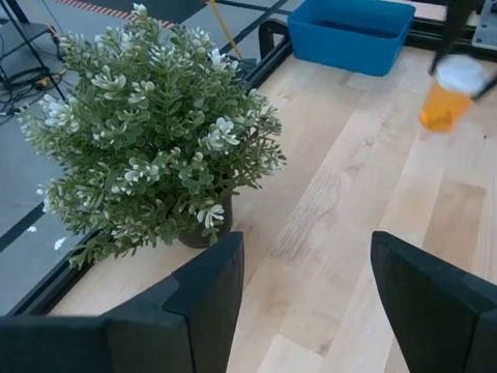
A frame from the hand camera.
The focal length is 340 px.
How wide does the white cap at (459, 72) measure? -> 44 millimetres
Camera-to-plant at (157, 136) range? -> 224 millimetres
